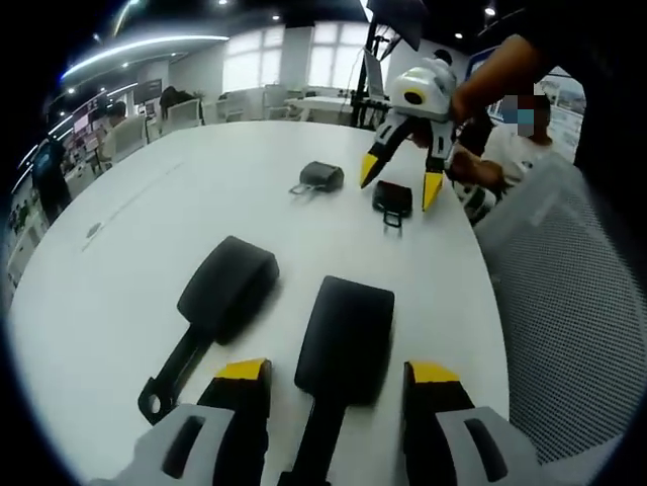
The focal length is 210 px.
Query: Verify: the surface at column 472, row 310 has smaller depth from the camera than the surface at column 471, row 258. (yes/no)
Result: Yes
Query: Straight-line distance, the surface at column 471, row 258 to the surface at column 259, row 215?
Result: 25.7 centimetres
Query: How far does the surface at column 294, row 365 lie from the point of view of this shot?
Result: 12.6 centimetres
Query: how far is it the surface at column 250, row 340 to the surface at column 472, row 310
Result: 19.3 centimetres
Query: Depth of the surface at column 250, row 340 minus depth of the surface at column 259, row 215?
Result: -9.9 centimetres
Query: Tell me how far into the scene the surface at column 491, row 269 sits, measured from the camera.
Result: 22.8 centimetres
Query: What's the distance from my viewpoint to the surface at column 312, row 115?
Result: 206.4 centimetres
